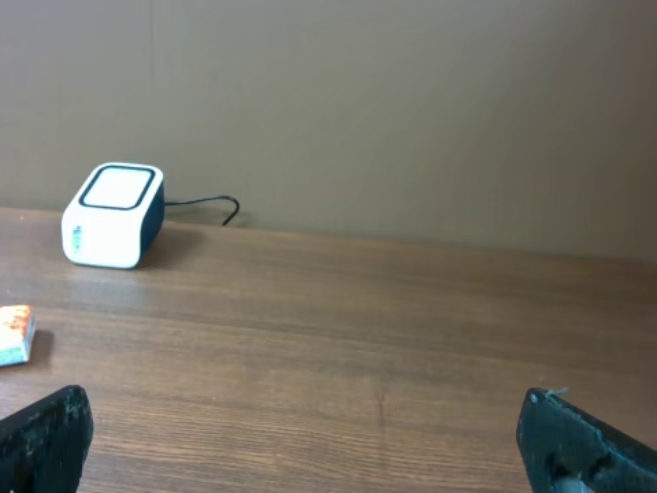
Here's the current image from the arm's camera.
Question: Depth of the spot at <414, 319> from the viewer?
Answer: 46.7 cm

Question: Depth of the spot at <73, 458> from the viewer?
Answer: 8.5 cm

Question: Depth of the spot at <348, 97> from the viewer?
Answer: 57.1 cm

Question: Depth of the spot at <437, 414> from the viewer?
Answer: 35.0 cm

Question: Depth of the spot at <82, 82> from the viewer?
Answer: 55.6 cm

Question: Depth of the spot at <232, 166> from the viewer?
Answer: 60.7 cm

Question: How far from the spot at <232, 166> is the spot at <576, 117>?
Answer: 45.7 cm

